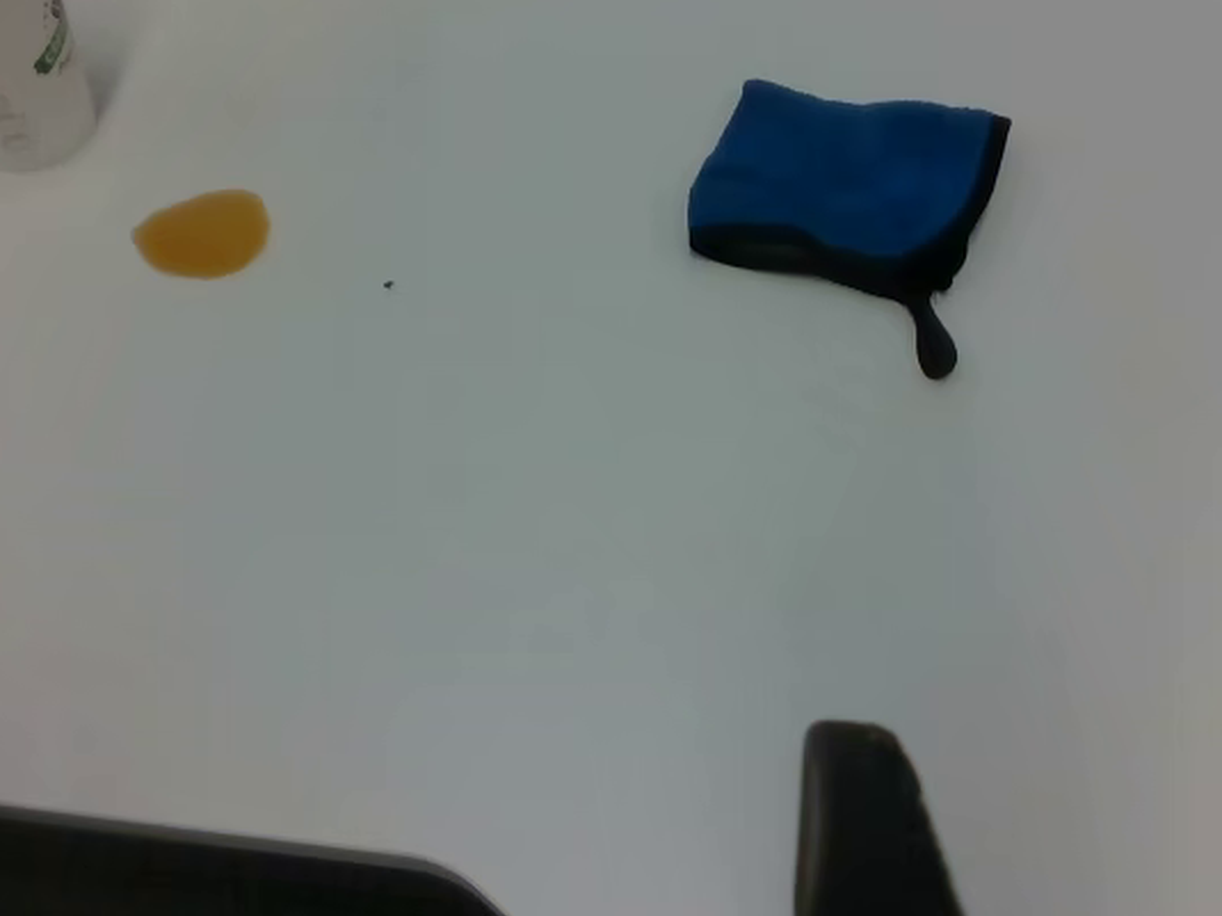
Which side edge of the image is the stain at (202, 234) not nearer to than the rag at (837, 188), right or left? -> right
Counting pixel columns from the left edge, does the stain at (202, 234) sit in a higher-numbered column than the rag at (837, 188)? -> no
